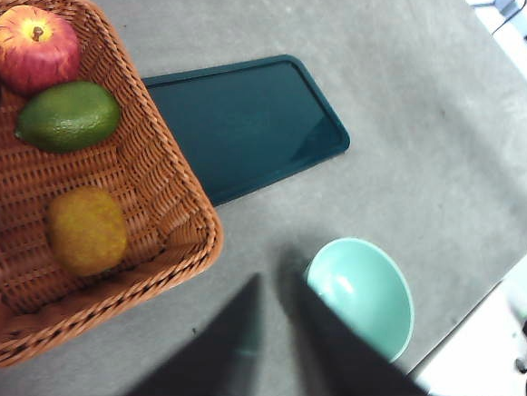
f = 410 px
**From the camera's view, which way should the gripper move to reach the yellow-brown fruit: right or left?**
Left.

**To slide the yellow-brown fruit toward the centre of the photo, which side of it should I push, right or left?**
Left.

